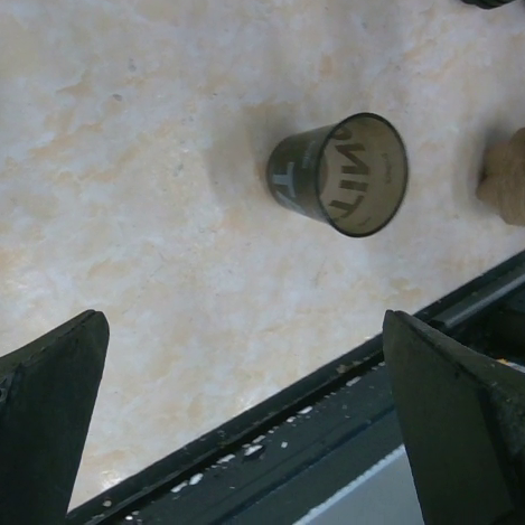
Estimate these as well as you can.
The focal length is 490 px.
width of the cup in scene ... 0.104 m
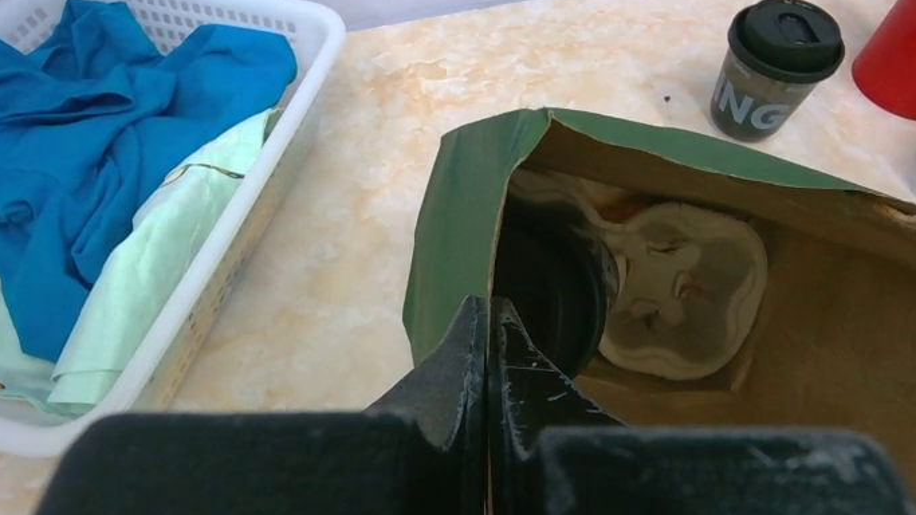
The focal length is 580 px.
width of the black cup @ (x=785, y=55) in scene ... 0.081 m
